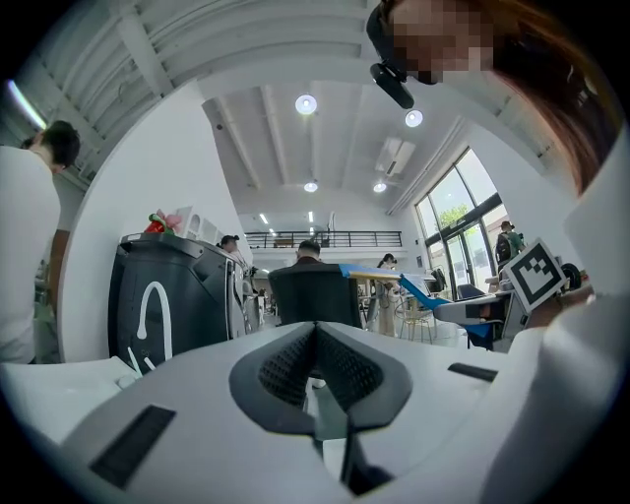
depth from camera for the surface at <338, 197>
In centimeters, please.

737.4 centimeters.

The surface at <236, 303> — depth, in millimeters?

870 millimeters.

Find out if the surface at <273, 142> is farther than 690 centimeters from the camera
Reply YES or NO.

NO.

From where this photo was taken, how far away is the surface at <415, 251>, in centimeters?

604.5 centimeters.

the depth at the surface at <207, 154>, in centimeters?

214.5 centimeters.

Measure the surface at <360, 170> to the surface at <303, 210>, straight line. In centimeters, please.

329.6 centimeters.

